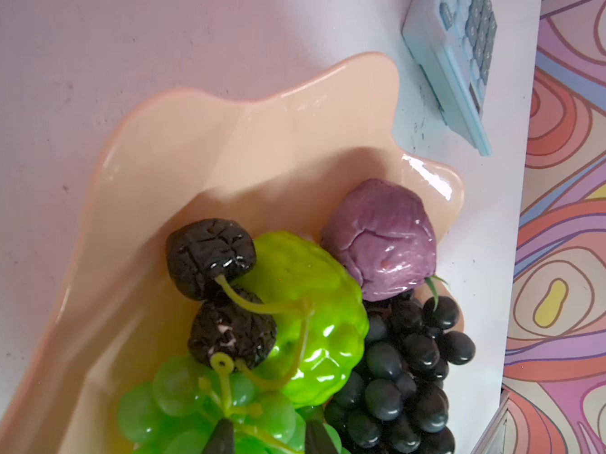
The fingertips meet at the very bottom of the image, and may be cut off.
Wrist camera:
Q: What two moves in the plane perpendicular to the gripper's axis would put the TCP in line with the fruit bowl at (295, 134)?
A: Right 1.3 centimeters; up 7.7 centimeters
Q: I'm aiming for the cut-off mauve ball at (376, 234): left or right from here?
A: Right
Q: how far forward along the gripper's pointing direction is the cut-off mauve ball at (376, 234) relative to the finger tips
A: Around 6.8 centimeters
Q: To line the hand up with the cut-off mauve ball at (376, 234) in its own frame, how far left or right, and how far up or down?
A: Right 5.1 centimeters; up 3.8 centimeters
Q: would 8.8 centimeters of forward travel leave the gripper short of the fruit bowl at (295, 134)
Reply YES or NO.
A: NO
